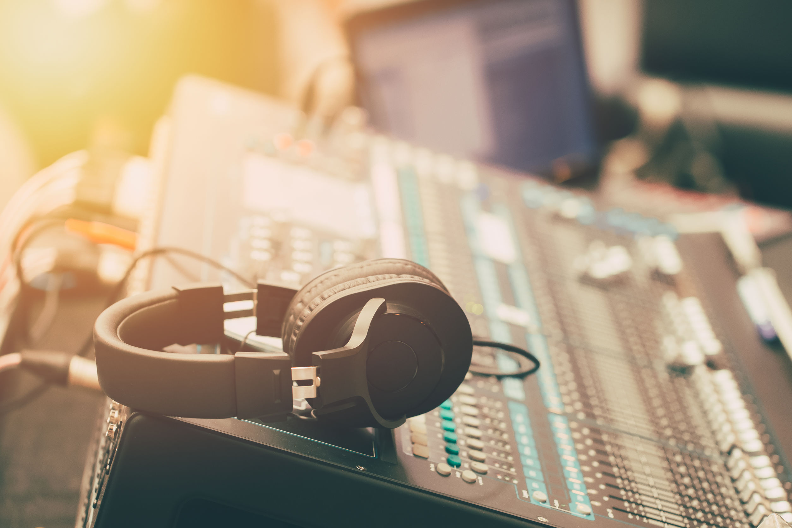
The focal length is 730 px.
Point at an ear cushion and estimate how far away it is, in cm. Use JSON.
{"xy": [345, 283], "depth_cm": 35.7}
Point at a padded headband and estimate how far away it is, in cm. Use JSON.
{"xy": [184, 372], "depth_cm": 32.3}
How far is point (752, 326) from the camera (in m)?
0.641
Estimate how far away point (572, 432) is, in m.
0.467
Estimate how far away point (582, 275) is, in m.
0.646
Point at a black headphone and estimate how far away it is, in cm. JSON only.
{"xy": [321, 335], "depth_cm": 34.9}
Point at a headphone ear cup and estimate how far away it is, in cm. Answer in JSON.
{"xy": [395, 335], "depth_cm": 35.5}
